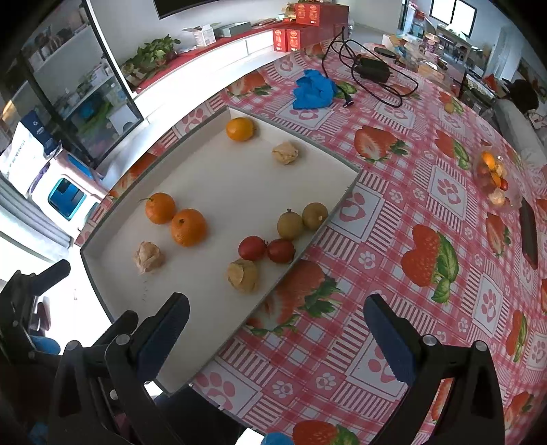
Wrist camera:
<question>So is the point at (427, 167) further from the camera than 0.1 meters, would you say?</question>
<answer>yes</answer>
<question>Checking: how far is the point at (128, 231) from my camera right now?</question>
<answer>0.223 meters</answer>
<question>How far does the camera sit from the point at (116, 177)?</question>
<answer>1.013 meters</answer>
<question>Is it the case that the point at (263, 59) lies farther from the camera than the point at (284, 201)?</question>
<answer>yes</answer>
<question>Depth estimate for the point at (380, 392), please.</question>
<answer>0.144 meters</answer>
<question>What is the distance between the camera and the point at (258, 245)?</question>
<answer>0.189 meters</answer>
